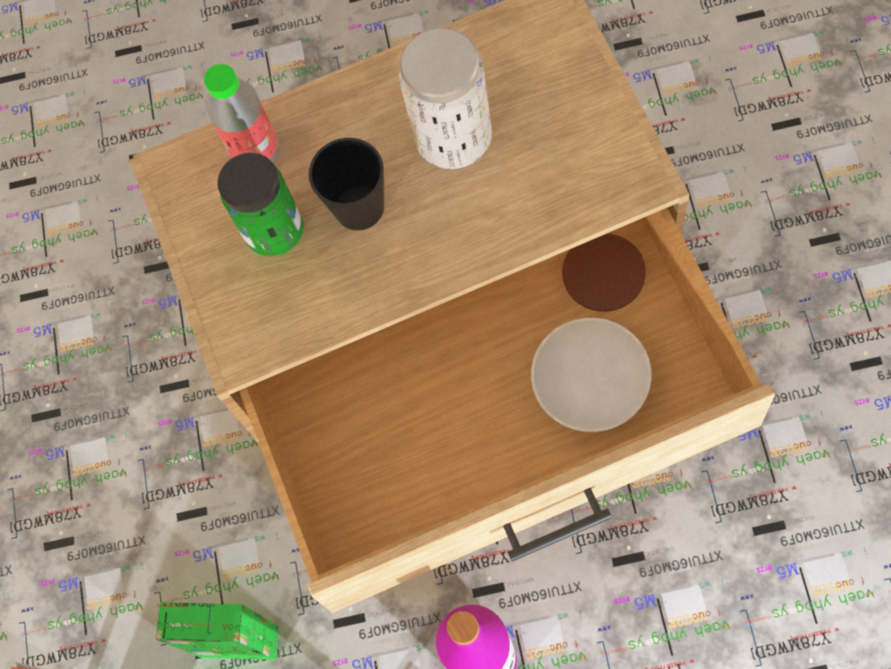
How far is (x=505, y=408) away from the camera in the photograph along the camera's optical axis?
4.558ft

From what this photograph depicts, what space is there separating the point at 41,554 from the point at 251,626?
349 millimetres

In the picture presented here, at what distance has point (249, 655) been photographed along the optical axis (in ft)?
5.09

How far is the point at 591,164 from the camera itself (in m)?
1.34

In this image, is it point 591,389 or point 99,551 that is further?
point 99,551

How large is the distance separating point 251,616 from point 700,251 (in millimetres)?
722

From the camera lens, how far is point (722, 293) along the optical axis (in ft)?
5.54

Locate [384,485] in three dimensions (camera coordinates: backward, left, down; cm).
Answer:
(-137.5, 6.3, 15.5)

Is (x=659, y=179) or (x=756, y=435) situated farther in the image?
(x=756, y=435)

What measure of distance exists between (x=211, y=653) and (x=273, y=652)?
73 millimetres

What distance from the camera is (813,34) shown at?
1.80 m

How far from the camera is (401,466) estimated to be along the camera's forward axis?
1380mm

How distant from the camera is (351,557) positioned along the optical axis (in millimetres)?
1353

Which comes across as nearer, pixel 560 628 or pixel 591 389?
pixel 591 389

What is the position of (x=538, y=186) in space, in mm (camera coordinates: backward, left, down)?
(-1336, -93, -148)

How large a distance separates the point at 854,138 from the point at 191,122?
0.89 metres

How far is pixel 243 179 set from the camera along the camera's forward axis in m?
1.24
